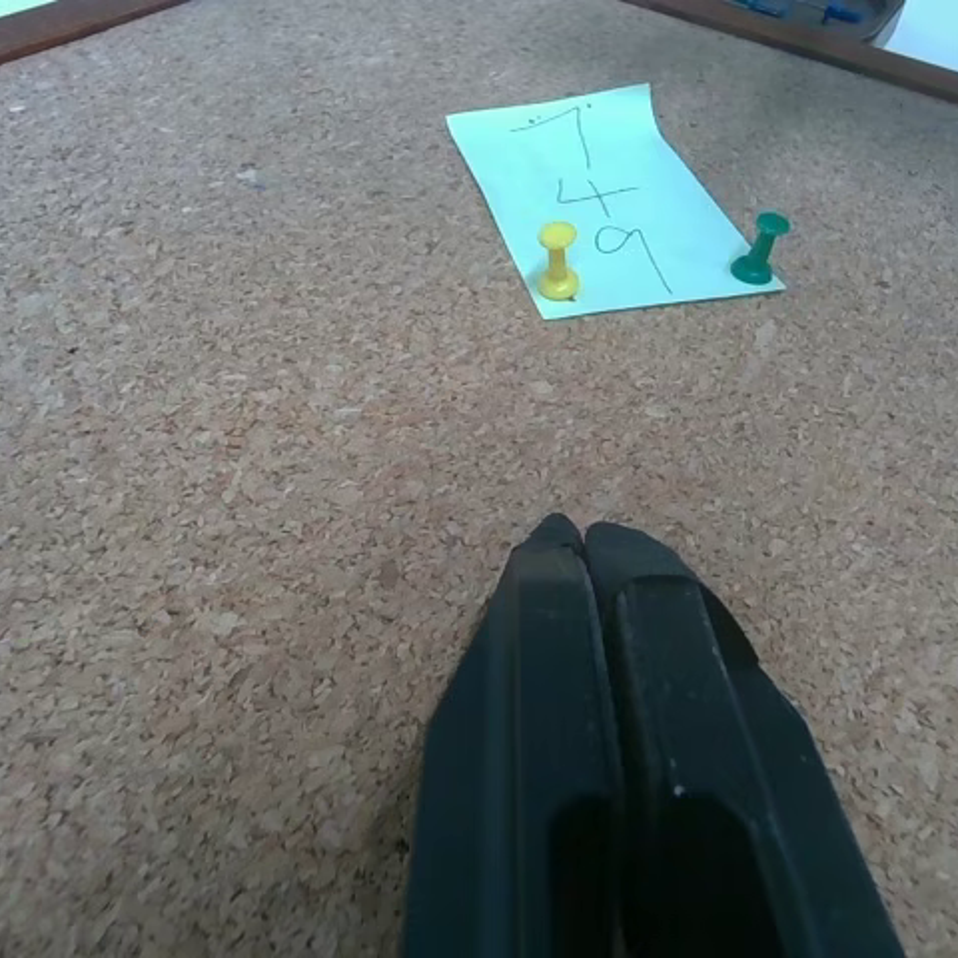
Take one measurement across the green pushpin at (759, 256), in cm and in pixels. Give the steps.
Physical size ≈ 1.4 cm
Edges: (746, 281), (781, 216)
Size in the image = √((781 - 746)² + (281 - 216)²) = 74 px
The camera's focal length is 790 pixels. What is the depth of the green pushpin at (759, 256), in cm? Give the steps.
Distance from the camera = focal length × physical size / size in the image = 790 × 1.4 / 74 = 14.9 cm
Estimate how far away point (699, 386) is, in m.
0.136
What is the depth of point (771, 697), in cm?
7.1
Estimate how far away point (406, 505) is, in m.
0.112
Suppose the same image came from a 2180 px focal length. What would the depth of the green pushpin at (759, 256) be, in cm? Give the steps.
Distance from the camera = focal length × physical size / size in the image = 2180 × 1.4 / 74 = 41.2 cm
